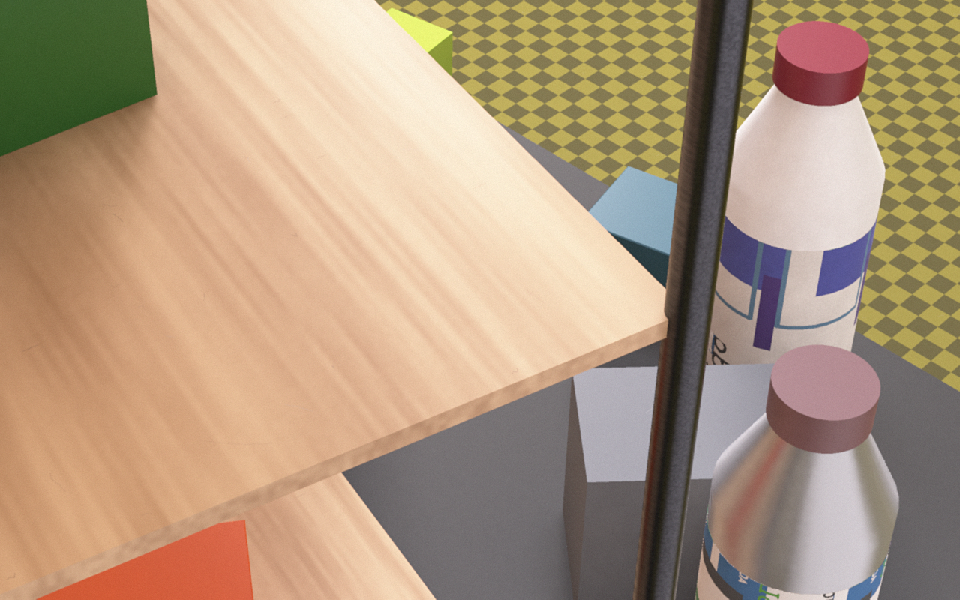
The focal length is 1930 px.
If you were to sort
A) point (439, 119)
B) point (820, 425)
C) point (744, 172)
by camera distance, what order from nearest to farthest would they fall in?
point (439, 119) → point (820, 425) → point (744, 172)

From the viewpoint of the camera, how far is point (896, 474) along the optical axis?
70.5cm

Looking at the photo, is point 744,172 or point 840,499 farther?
point 744,172

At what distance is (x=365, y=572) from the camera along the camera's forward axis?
659 millimetres

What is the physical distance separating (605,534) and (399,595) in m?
0.08

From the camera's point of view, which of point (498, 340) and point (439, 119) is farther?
point (439, 119)

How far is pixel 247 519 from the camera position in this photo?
26.62 inches

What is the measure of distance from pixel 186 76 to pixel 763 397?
0.23m

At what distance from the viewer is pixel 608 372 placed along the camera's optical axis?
0.64 meters

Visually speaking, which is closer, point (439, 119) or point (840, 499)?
point (439, 119)

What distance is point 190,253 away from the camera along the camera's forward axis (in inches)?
17.59

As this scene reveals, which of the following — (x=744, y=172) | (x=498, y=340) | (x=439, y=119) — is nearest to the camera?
(x=498, y=340)

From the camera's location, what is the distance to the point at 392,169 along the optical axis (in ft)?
1.55

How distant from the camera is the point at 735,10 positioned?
0.38 m

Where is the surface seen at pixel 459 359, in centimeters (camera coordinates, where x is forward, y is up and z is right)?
(42.2, -1.3, -0.4)

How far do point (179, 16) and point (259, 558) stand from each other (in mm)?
218

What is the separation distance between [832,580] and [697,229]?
174mm

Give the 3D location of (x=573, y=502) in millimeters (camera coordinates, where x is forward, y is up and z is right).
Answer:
(650, -68, 31)

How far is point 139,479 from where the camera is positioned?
394 mm

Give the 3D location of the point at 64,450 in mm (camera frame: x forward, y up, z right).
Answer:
(400, -31, -86)

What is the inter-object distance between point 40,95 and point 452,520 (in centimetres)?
26.8

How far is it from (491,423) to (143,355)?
0.31 m

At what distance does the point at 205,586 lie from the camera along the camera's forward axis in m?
0.57
